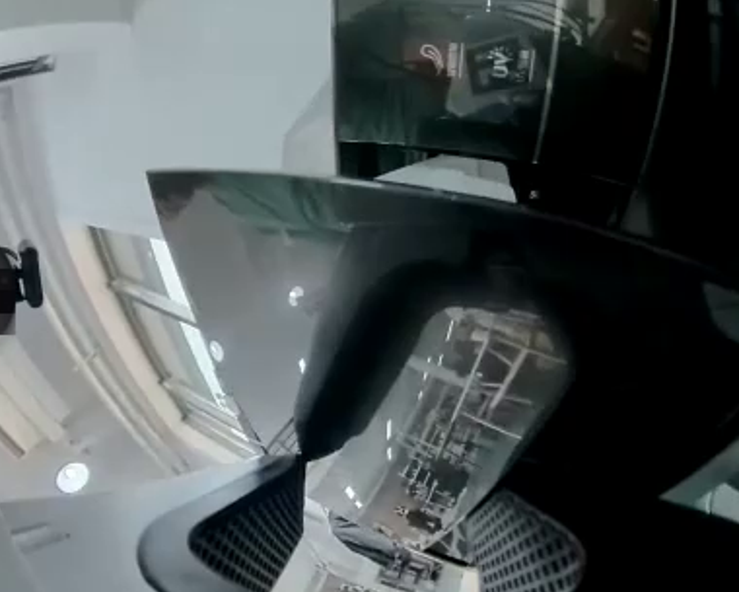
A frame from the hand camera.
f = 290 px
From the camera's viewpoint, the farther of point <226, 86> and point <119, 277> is point <119, 277>.
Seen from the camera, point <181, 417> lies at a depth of 3.90m.
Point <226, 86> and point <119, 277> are 2.95m apart.
